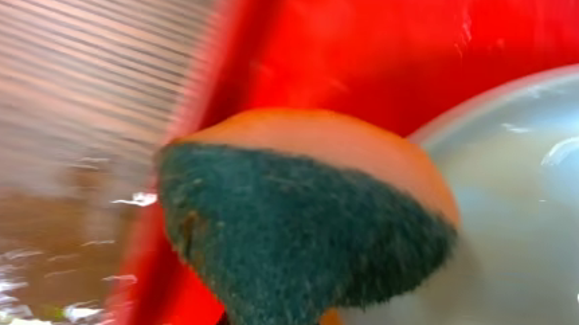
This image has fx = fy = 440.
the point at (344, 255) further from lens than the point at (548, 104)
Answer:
No.
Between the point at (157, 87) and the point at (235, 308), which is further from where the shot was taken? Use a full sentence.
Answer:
Comparing the point at (157, 87) and the point at (235, 308), the more distant object is the point at (157, 87).
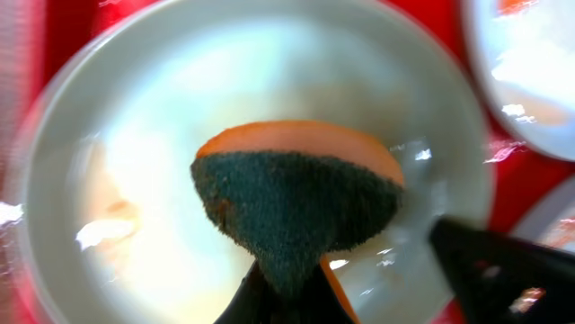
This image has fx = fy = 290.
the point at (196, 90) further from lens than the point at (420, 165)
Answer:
No.
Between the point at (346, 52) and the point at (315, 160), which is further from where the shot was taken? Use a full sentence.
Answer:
Comparing the point at (346, 52) and the point at (315, 160), the more distant object is the point at (346, 52).
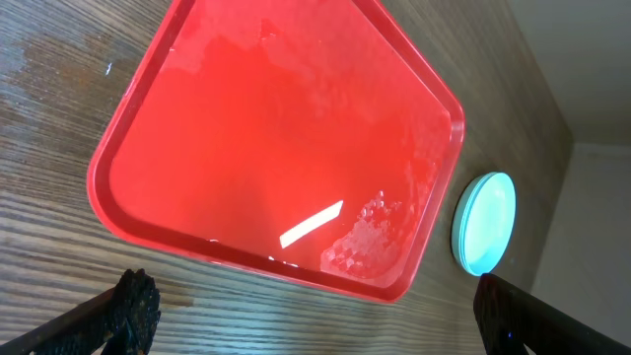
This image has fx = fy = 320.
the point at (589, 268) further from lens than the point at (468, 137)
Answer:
Yes.
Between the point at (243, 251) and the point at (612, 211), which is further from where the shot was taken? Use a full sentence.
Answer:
Comparing the point at (243, 251) and the point at (612, 211), the more distant object is the point at (612, 211).
